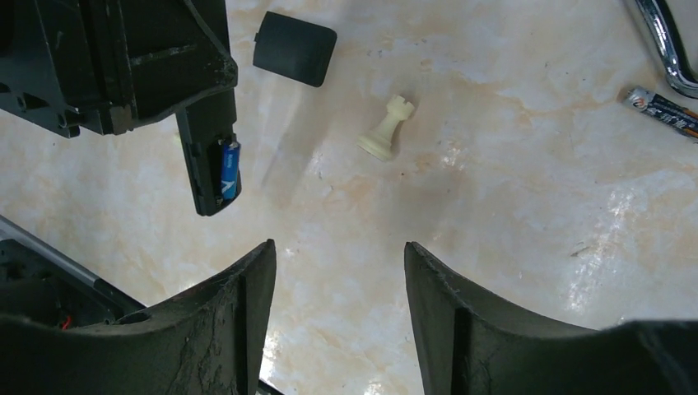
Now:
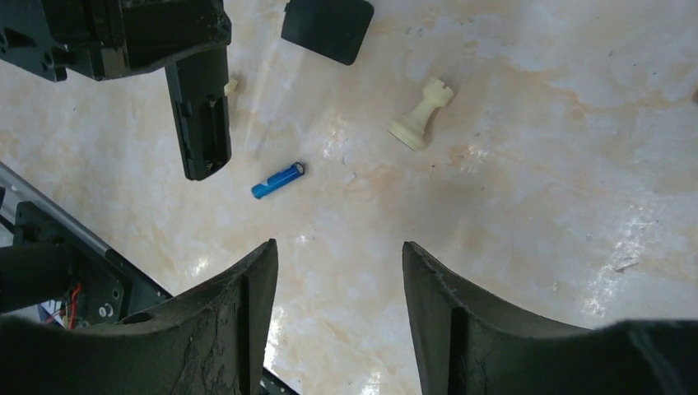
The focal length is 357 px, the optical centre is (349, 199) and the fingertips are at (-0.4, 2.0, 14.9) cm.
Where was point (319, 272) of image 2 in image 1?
[306, 282]
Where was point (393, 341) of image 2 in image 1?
[381, 341]
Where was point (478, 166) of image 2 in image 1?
[442, 171]
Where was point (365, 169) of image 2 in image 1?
[340, 181]
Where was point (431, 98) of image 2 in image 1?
[395, 113]
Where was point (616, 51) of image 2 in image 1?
[550, 62]
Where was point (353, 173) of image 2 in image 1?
[330, 186]
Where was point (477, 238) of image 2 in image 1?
[449, 236]
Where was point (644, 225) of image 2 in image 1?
[590, 213]
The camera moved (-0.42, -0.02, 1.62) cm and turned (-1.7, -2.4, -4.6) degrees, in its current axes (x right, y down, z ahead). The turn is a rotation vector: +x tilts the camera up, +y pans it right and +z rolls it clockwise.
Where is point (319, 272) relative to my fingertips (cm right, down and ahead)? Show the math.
Match in image 1: (306, 282)
Lens distortion: small
With the camera's turn undone = (306, 282) rotated by (1.7, 2.4, 4.6) degrees = (315, 268)
Disparity in x = 315 - 319 = -4 px, too small to triangulate
Depth by eye ≈ 24.9 cm
Right of the camera = (x - centre x) × depth / focal length = (319 - 349) × 24.9 / 357 = -2.1 cm
Down from the camera = (y - centre y) × depth / focal length = (272 - 199) × 24.9 / 357 = 5.1 cm
Offset = (right, down, depth) - fingertips = (-2.1, 5.1, 24.9) - (-0.4, 2.0, 14.9) = (-1.7, 3.1, 10.0) cm
Would the fingertips close on that exact spot? no
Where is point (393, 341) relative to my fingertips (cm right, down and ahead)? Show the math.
Match in image 1: (381, 341)
Lens distortion: small
With the camera's turn undone = (381, 341) rotated by (1.7, 2.4, 4.6) degrees = (385, 332)
Disparity in y = 332 - 341 = -9 px, too small to triangulate
Depth by eye ≈ 23.0 cm
Right of the camera = (x - centre x) × depth / focal length = (393 - 349) × 23.0 / 357 = 2.8 cm
Down from the camera = (y - centre y) × depth / focal length = (341 - 199) × 23.0 / 357 = 9.1 cm
Offset = (right, down, depth) - fingertips = (2.8, 9.1, 23.0) - (-0.4, 2.0, 14.9) = (3.2, 7.1, 8.1) cm
Would the fingertips close on that exact spot? no
